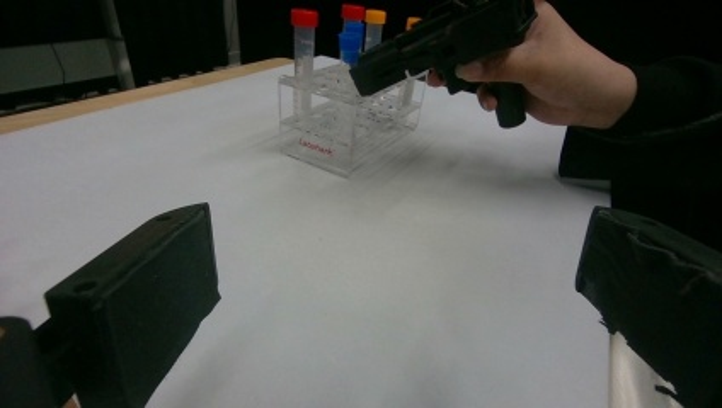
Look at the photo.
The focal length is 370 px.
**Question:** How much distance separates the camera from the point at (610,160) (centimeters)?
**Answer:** 34.3 cm.

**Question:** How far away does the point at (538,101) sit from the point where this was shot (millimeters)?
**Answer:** 315 mm.

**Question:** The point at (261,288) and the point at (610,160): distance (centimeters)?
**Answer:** 33.0 cm.

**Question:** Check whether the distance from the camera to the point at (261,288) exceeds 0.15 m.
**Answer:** Yep.

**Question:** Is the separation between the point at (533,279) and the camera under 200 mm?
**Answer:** Nope.

